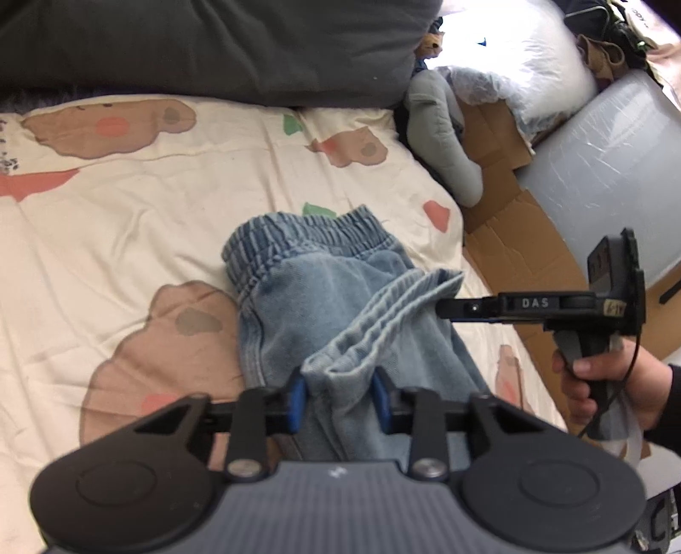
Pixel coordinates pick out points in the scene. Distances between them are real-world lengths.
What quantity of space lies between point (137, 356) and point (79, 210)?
5.14 inches

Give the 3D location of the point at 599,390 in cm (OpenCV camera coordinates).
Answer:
(22.6, 7.8, 19.3)

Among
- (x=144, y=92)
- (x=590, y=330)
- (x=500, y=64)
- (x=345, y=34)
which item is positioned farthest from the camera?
(x=500, y=64)

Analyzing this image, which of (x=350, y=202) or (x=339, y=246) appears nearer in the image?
(x=339, y=246)

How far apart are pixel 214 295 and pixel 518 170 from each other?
0.817 meters

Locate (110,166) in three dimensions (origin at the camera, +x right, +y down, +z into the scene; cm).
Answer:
(-20.7, -12.2, 21.3)

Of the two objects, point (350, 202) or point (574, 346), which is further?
point (350, 202)

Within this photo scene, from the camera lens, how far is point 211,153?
306 mm

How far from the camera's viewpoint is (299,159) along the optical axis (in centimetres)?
41.1

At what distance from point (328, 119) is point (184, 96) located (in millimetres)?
264

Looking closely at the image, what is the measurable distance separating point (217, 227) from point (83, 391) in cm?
17.7

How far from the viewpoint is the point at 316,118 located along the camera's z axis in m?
0.500

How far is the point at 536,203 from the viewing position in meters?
0.647

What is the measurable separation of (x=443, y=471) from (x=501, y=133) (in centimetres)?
84.3

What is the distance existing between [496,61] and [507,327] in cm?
65.8

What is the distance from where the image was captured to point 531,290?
2.230 feet

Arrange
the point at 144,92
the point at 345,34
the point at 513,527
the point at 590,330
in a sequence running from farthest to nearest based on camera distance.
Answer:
the point at 345,34 → the point at 144,92 → the point at 590,330 → the point at 513,527

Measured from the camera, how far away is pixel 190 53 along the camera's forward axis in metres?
0.281

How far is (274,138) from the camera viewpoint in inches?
15.87

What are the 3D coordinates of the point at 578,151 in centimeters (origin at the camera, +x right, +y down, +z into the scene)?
(62.7, -38.6, 56.9)

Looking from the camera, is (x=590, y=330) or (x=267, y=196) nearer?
(x=590, y=330)

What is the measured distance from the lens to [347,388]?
136mm

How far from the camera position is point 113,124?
23.5 cm
